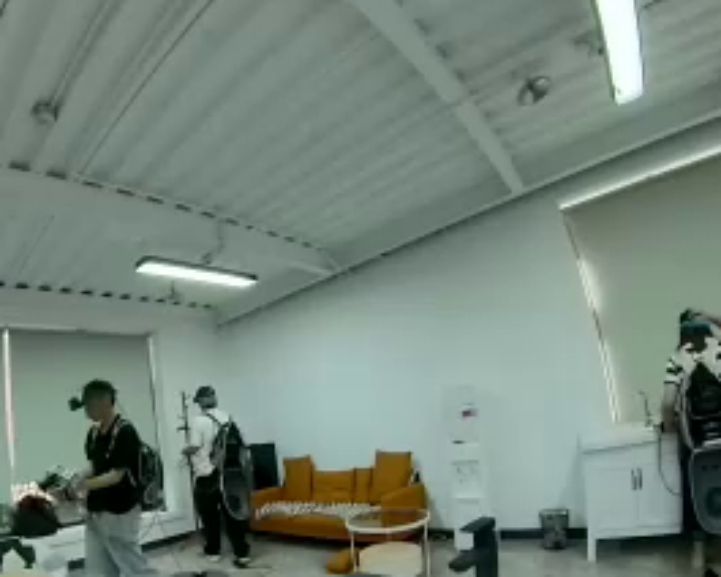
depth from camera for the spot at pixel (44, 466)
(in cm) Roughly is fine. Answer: The range from the camera to the spot at pixel (44, 466) is 273 cm.
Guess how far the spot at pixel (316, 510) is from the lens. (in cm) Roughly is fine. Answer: Relative to the camera, the spot at pixel (316, 510) sits at a depth of 330 cm.
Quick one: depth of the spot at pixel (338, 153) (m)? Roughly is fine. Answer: The estimated depth of the spot at pixel (338, 153) from the camera is 2.60 m.
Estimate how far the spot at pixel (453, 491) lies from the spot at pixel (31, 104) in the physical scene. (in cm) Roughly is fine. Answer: From the spot at pixel (31, 104) to the spot at pixel (453, 491) it is 359 cm.
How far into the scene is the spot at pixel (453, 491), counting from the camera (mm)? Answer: The range from the camera to the spot at pixel (453, 491) is 2990 mm.
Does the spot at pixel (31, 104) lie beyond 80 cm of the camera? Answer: Yes.
